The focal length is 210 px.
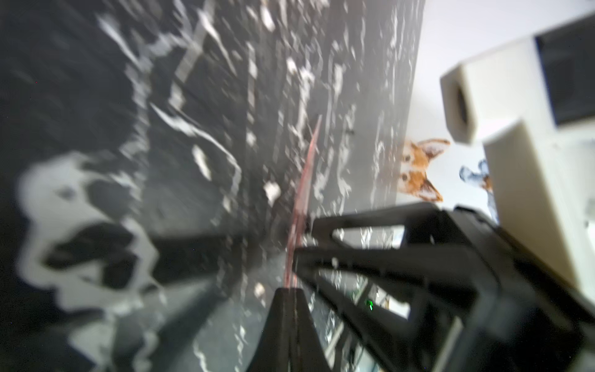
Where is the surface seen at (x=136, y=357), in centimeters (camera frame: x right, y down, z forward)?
(-4.8, 5.2, 6.5)

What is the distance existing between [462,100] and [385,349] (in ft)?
0.38

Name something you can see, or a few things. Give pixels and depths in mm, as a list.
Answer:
- ruler [304, 180]: 134 mm
- dark marbled worktop [193, 97]: 67 mm

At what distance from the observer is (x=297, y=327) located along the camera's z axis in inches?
2.76

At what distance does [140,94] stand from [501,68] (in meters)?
0.13

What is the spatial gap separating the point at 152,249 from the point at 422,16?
64.9 cm

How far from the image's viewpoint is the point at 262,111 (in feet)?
0.31

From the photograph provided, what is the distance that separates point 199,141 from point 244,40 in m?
0.04

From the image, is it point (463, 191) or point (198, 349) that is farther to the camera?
point (463, 191)

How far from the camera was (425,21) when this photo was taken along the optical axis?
1.560 feet

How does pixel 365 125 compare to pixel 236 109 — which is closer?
pixel 236 109

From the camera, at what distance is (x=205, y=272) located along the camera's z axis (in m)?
0.08

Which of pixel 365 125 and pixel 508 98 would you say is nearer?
pixel 508 98

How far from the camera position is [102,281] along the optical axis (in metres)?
0.06

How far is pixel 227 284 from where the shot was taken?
9.2 centimetres

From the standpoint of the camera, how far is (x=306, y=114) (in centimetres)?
12.4

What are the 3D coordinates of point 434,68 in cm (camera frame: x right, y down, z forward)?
(33.5, -24.8, 48.2)

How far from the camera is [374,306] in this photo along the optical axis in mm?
121
